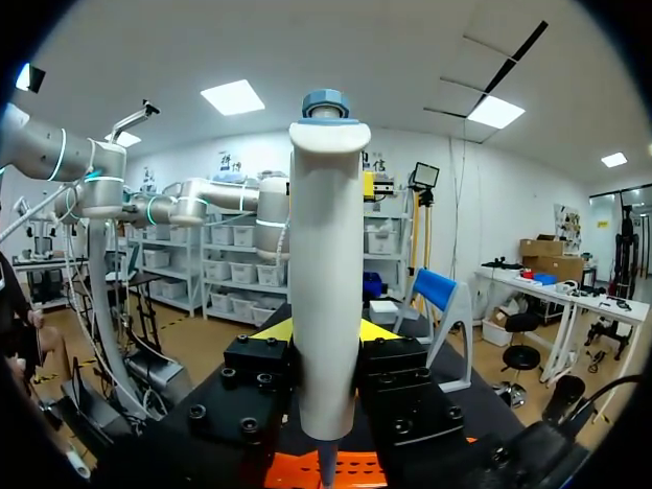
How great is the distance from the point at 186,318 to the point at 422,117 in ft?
12.837

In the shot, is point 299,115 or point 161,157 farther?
point 161,157

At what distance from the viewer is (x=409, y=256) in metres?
2.146

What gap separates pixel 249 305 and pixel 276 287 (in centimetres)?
38.4

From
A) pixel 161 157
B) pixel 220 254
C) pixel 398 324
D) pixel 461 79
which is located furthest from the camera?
pixel 161 157

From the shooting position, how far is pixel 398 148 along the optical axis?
2.639 m

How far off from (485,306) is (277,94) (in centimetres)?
379.6

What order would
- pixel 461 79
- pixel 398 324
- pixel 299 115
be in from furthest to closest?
pixel 299 115
pixel 461 79
pixel 398 324

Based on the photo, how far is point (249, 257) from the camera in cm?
276.5

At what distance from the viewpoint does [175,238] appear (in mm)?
2415

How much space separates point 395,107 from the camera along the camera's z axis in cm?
209.6

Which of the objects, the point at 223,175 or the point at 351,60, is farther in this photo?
the point at 223,175

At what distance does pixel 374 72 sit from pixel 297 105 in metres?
1.038

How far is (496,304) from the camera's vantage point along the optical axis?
8.099ft

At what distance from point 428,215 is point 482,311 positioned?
168.5cm

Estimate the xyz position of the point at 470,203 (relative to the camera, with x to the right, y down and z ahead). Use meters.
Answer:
(2.010, -0.562, 2.550)

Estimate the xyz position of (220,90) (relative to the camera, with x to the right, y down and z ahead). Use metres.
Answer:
(-1.123, -1.628, 1.722)

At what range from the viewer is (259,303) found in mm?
2387

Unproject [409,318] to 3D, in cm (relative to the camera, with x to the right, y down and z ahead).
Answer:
(35.4, 31.6, 85.9)

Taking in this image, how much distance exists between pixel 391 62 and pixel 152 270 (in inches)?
153.09

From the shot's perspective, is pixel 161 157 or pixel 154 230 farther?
pixel 161 157

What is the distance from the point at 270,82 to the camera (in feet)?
5.697

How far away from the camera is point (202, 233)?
2.380m
